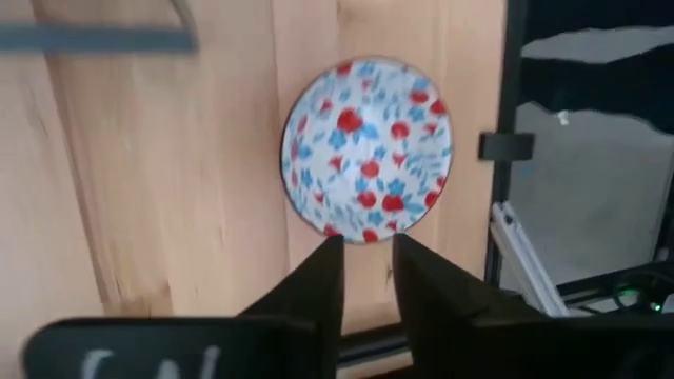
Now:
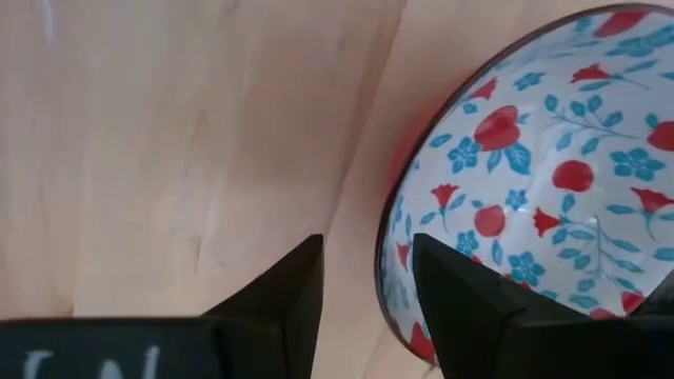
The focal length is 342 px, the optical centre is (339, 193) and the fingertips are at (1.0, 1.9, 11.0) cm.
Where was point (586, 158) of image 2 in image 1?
[400, 118]
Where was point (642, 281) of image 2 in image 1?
[443, 169]
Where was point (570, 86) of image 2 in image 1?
[366, 90]
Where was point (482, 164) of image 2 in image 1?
[350, 141]
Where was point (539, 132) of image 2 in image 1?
[372, 114]
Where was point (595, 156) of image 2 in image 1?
[403, 116]
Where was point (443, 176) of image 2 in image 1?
[331, 154]
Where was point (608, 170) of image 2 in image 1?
[411, 120]
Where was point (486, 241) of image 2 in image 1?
[371, 181]
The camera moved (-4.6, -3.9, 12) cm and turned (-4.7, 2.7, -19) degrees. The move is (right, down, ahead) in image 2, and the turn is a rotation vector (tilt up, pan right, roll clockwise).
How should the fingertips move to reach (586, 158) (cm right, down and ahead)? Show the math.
Same point in image 1: (400, 118)
Lens distortion: small
Without the rotation = (400, 118) rotated by (4.7, -2.7, 19) degrees = (411, 111)
Shift in x = 411 - 586 = -175 px
Pixels from centre = 411 - 339 = 72 px
Depth = (focal length * move right - pixels from centre * move ahead) / shift = (342 * (-4.6) - 72 * 12) / (-175) = (-1573.2 - 864) / (-175) = -2437.2 / (-175) = 13.9 cm
Right of the camera = (x - centre x) * depth / focal length = (586 - 339) * 13.9 / 342 = 10.0 cm
Down from the camera = (y - centre y) * depth / focal length = (158 - 193) * 13.9 / 342 = -1.4 cm
Offset = (right, down, depth) - fingertips = (10.0, -1.4, 13.9) - (1.0, 1.9, 11.0) = (9.0, -3.3, 2.9) cm
Between the fingers? no
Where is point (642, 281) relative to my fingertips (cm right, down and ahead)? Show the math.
Same point in image 1: (443, 169)
Lens distortion: small
Without the rotation = (443, 169) rotated by (4.7, -2.7, 19) degrees = (433, 174)
Shift in x = 433 - 642 = -209 px
Pixels from centre = 433 - 339 = 94 px
Depth = (focal length * move right - pixels from centre * move ahead) / shift = (342 * (-4.6) - 94 * 12) / (-209) = (-1573.2 - 1128) / (-209) = -2701.2 / (-209) = 12.9 cm
Right of the camera: about 11.6 cm
Down from the camera: about 3.4 cm
Offset = (right, down, depth) - fingertips = (11.6, 3.4, 12.9) - (1.0, 1.9, 11.0) = (10.6, 1.5, 1.9) cm
Between the fingers? no
